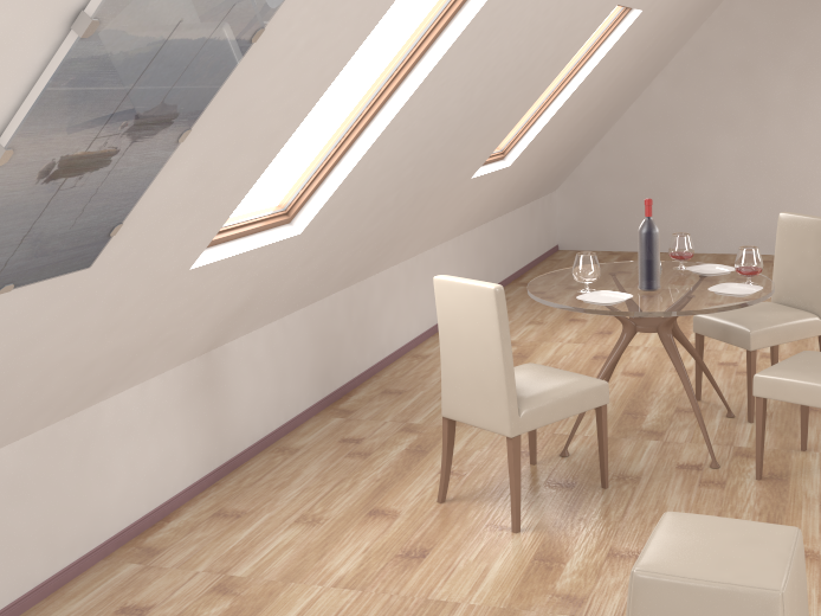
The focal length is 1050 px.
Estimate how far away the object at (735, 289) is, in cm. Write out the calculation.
Endpoints: (708, 289), (762, 288)
Physical span ≈ 25.3 cm
Apparent span = √((762 − 708)² + (289 − 288)²) = 54 px
Depth = focal length × physical span / apparent span = 1050 × 25.3 / 54 = 491.9 cm
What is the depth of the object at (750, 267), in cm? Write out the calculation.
Endpoints: (748, 246), (748, 283)
Physical span ≈ 18.1 cm
Apparent span = 283 − 246 = 37 px
Depth = focal length × physical span / apparent span = 1050 × 18.1 / 37 = 513.6 cm
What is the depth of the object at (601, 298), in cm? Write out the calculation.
Endpoints: (577, 297), (632, 297)
Physical span ≈ 25.0 cm
Apparent span = 632 − 577 = 55 px
Depth = focal length × physical span / apparent span = 1050 × 25.0 / 55 = 477.3 cm
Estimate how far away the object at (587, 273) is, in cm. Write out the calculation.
Endpoints: (586, 251), (586, 291)
Physical span ≈ 19.0 cm
Apparent span = 291 − 251 = 40 px
Depth = focal length × physical span / apparent span = 1050 × 19.0 / 40 = 498.8 cm
